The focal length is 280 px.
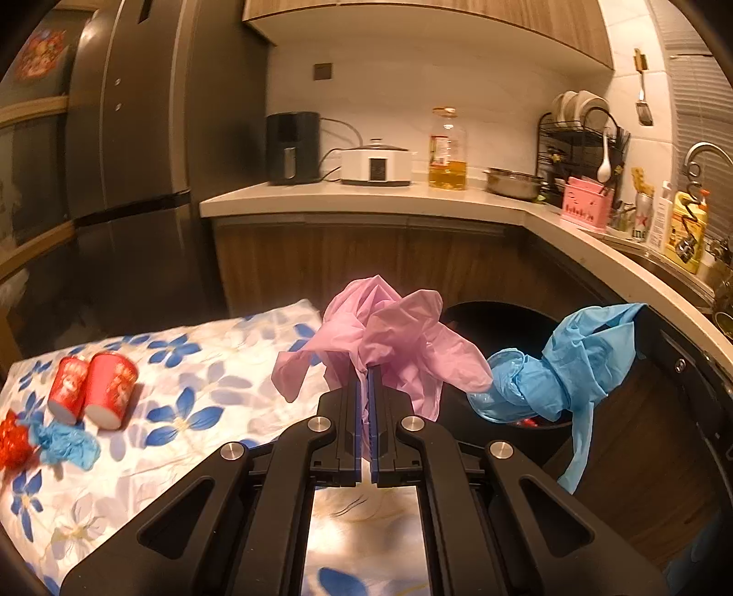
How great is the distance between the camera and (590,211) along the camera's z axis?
575 mm

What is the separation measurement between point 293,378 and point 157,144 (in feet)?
2.707

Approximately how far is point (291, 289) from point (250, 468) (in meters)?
0.846

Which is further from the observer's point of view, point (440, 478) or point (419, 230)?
point (419, 230)

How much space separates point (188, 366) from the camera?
33.6 cm

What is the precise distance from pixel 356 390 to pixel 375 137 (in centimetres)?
125.9

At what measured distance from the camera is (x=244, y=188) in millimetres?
990

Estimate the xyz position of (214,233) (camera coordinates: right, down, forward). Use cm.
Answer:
(-48.2, -21.3, 80.4)

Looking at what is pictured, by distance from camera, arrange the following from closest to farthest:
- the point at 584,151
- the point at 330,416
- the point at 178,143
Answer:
1. the point at 330,416
2. the point at 178,143
3. the point at 584,151

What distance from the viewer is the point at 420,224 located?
75.8cm

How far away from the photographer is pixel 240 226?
2.591 feet

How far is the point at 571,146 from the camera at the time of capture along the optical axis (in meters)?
0.953

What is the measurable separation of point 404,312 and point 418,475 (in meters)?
0.062

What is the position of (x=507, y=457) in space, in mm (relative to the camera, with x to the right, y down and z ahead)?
(38, 42, 60)

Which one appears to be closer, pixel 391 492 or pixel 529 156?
pixel 391 492

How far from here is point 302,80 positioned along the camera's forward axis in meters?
0.995

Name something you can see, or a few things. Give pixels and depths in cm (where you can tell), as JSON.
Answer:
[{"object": "blue glove", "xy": [564, 372]}, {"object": "crumpled pink glove", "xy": [390, 339], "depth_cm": 11.3}, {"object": "flowered tablecloth", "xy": [206, 367], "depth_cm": 34.3}, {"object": "red crumpled wrapper", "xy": [14, 440]}]

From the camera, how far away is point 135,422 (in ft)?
0.750
